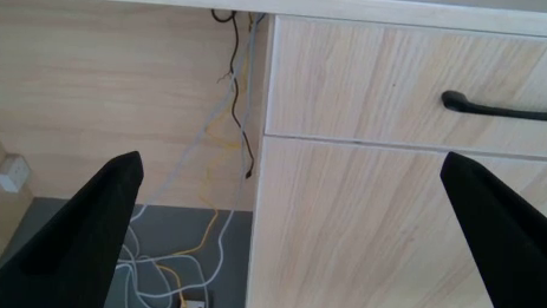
How far from the camera would you say the surface at 424,24 is in centimeters? 30.4
checking depth order, the surface at 43,70 or the surface at 422,106 nearer the camera? surface at 422,106
depth of the surface at 19,164
Answer in centimeters. 111.4
Identify whichever of the surface at 313,187 and the surface at 291,122 lies farther from the camera. surface at 313,187
distance from camera to the surface at 243,243 in centimeters? 121.9
The surface at 243,243 from the surface at 422,106, distance in centimeters? 94.6
